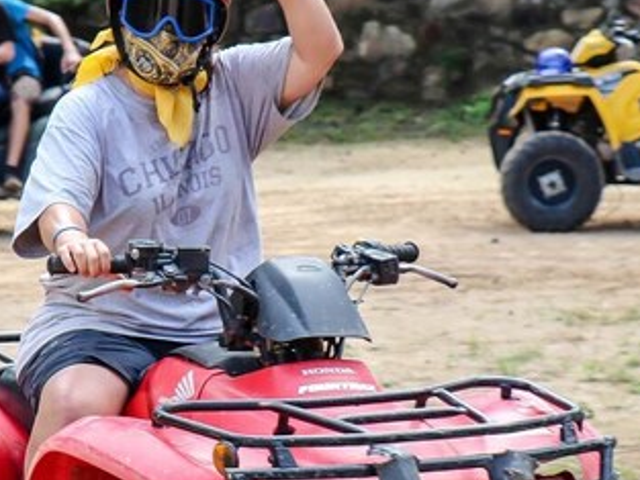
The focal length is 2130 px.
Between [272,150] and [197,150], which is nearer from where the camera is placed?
[197,150]

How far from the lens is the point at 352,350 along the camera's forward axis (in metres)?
9.14

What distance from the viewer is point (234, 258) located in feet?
15.2

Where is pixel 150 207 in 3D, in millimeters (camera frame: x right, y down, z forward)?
(-363, -70, 4544)

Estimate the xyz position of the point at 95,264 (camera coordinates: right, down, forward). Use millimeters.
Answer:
(-426, 46, 4013)

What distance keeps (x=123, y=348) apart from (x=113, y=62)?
27.7 inches

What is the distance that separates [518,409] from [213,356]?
0.61 metres

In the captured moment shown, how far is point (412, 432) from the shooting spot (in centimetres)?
377

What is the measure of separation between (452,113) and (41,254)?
17.7 m

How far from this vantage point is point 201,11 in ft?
14.6

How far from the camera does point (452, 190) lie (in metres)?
16.7

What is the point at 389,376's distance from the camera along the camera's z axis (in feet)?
29.2

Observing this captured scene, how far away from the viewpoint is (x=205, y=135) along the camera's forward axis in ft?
15.1

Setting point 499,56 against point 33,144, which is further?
point 499,56

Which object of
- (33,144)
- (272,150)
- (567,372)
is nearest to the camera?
(567,372)

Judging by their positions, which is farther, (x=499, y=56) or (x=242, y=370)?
(x=499, y=56)

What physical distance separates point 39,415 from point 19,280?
26.8 feet

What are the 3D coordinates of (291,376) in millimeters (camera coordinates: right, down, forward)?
(-54, 260, 4037)

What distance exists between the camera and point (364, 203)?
625 inches

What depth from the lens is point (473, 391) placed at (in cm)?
449

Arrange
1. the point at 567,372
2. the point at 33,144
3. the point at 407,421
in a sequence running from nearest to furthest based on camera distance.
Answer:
the point at 407,421 → the point at 567,372 → the point at 33,144

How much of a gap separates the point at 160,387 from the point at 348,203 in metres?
11.8

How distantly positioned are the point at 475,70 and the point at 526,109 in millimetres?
8106
